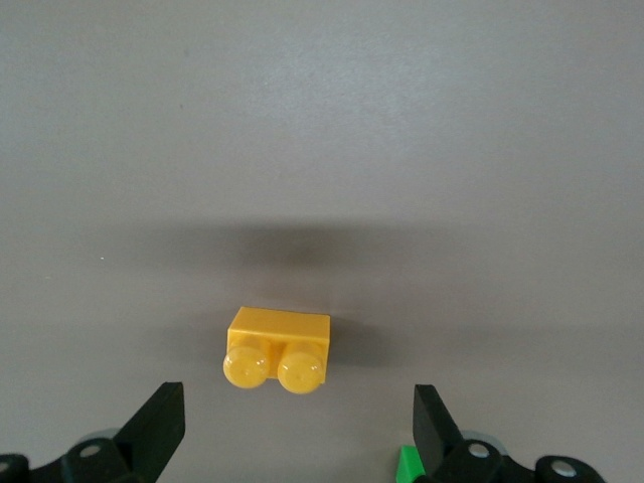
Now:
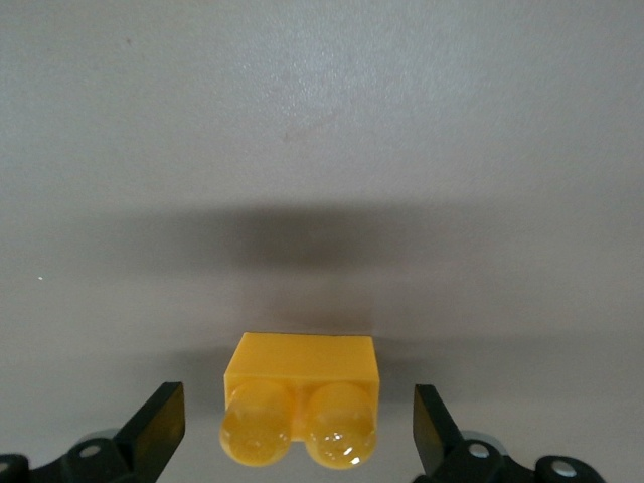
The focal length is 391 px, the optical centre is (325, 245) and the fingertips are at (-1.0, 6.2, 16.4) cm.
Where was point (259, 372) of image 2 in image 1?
[250, 331]
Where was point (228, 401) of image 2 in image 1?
[229, 347]
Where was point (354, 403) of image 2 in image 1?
[312, 353]
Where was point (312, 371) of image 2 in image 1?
[286, 333]
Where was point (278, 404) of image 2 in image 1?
[262, 351]
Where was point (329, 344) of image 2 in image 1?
[300, 318]
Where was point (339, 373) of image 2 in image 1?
[304, 335]
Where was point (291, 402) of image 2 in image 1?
[271, 351]
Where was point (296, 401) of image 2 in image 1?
[274, 350]
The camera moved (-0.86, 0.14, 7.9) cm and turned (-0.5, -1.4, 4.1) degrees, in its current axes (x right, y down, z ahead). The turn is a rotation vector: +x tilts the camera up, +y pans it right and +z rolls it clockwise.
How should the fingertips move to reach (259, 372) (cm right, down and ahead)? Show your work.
In image 1: (250, 331)
Lens distortion: small
Corrected for the turn = (250, 331) rotated by (0.5, 1.4, -4.1) degrees = (266, 332)
Parallax in y = 332 - 372 = -40 px
Pixels from centre = 332 - 245 = 87 px
Depth = (focal length * move down - pixels from centre * move ahead) / parallax = (391 * 0.14 - 87 * 7.9) / (-40) = (54.74 - 687.3) / (-40) = -632.56 / (-40) = 15.8 cm
Right of the camera = (x - centre x) * depth / focal length = (259 - 325) * 15.8 / 391 = -2.7 cm
Down from the camera = (y - centre y) * depth / focal length = (372 - 245) * 15.8 / 391 = 5.1 cm
Offset = (right, down, depth) - fingertips = (-2.7, 5.1, 15.8) - (-1.0, 6.2, 16.4) = (-1.7, -1.1, -0.6) cm
If I closed now, would that point be between the fingertips? maybe
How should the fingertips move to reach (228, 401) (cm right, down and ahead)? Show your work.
In image 1: (229, 347)
Lens distortion: small
Corrected for the turn = (229, 347) rotated by (0.5, 1.4, -4.1) degrees = (247, 349)
Parallax in y = 349 - 401 = -52 px
Pixels from centre = 349 - 245 = 104 px
Depth = (focal length * move down - pixels from centre * move ahead) / parallax = (391 * 0.14 - 104 * 7.9) / (-52) = (54.74 - 821.6) / (-52) = -766.86 / (-52) = 14.7 cm
Right of the camera = (x - centre x) * depth / focal length = (228 - 325) * 14.7 / 391 = -3.6 cm
Down from the camera = (y - centre y) * depth / focal length = (401 - 245) * 14.7 / 391 = 5.9 cm
Offset = (right, down, depth) - fingertips = (-3.6, 5.9, 14.7) - (-1.0, 6.2, 16.4) = (-2.6, -0.3, -1.7) cm
If I closed now, would that point be between the fingertips? maybe
